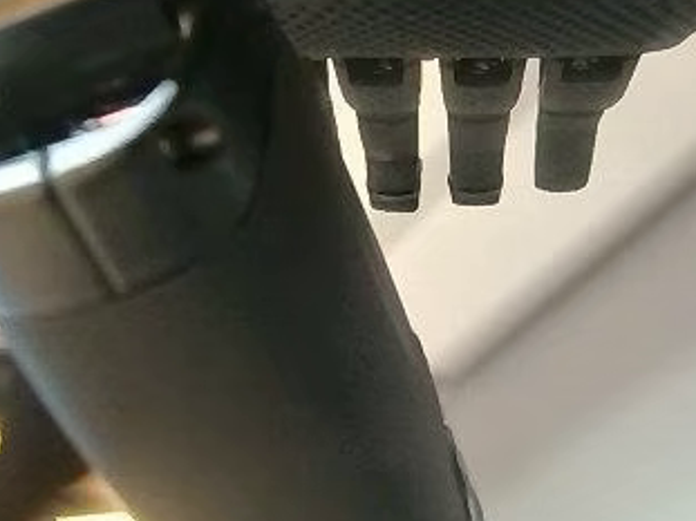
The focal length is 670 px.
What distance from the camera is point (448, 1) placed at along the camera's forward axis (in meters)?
0.07

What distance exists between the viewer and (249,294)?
0.200ft

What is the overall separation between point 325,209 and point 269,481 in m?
0.03

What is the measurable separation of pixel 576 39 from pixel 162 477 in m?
0.06

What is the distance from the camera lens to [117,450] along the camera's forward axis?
71 mm

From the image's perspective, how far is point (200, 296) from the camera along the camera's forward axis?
0.06 m

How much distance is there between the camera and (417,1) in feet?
0.21

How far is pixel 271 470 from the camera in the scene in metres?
0.07

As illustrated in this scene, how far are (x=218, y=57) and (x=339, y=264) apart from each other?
0.02m

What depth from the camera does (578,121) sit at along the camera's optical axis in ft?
0.44

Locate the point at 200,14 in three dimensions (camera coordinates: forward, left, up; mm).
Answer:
(57, 12, 19)

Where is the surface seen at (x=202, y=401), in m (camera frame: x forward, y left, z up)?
(0.064, 0.013, -0.013)

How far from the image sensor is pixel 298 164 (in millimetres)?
65

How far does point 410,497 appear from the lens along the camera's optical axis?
0.258ft

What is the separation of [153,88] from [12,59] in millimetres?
10

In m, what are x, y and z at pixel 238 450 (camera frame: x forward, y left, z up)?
(0.067, 0.011, -0.019)
